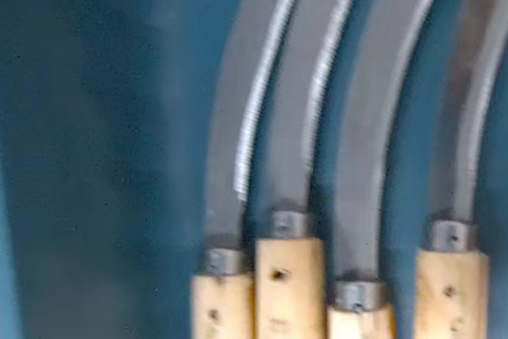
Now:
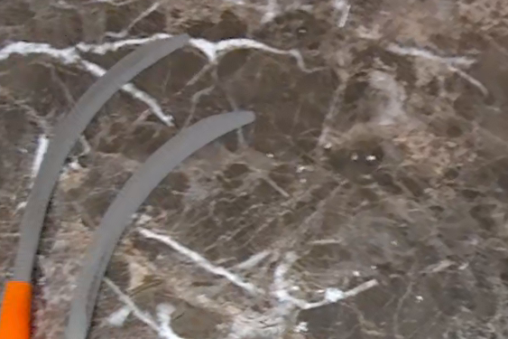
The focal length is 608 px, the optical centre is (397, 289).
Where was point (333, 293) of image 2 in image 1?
out of view
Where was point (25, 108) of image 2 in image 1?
out of view
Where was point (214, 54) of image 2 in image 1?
out of view
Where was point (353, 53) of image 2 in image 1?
out of view
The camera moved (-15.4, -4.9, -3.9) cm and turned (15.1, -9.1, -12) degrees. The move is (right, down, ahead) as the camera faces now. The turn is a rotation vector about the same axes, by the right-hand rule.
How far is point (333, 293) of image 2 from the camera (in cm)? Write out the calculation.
Match in image 1: out of view, so can't triangulate
Depth by eye ≈ 31.4 cm
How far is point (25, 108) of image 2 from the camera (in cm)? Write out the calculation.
Match in image 1: out of view, so can't triangulate
Depth by eye ≈ 38.5 cm
